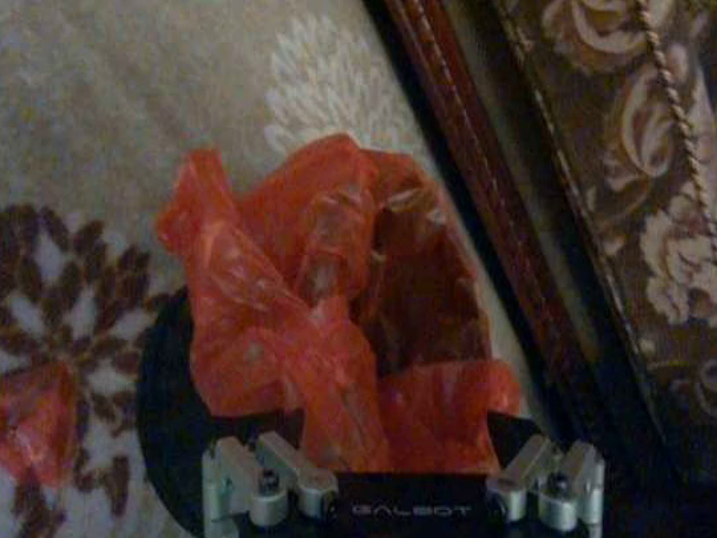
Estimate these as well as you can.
Do you have the bag in sight?
Yes.
What's the distance from my viewpoint to the spot at (x=4, y=185)?
38.2 cm.
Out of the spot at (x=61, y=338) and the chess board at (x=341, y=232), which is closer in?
No chess board in this image.
Report the point-to-point distance between the spot at (x=226, y=250) and the spot at (x=652, y=213).
71.9 cm.
